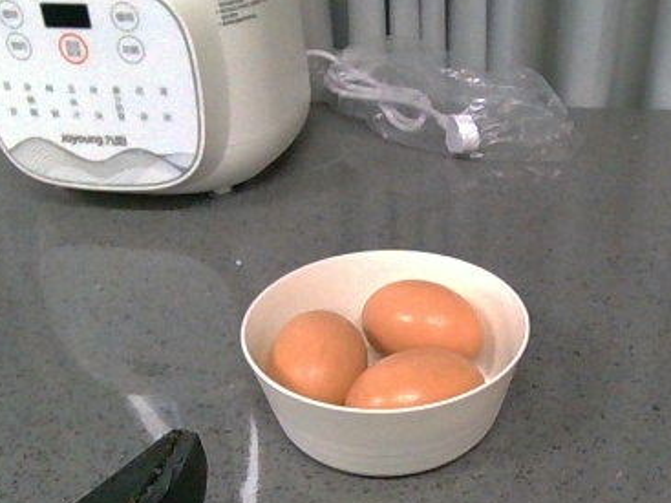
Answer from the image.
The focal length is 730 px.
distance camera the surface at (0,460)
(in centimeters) 31.4
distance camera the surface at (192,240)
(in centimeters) 48.4
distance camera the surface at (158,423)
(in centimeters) 32.6
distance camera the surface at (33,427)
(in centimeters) 33.1
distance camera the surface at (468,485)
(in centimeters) 27.7
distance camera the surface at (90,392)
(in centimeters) 34.9
